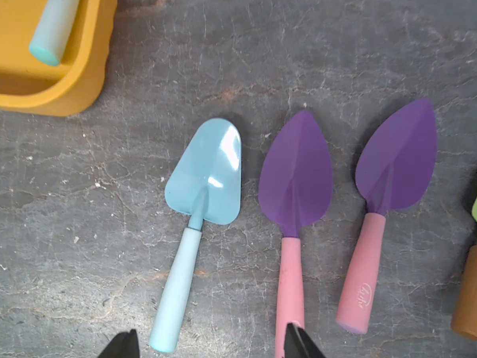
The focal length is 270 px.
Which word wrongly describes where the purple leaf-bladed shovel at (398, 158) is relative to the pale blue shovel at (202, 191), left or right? left
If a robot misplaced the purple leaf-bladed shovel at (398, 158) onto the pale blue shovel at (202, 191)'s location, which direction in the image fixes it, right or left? right
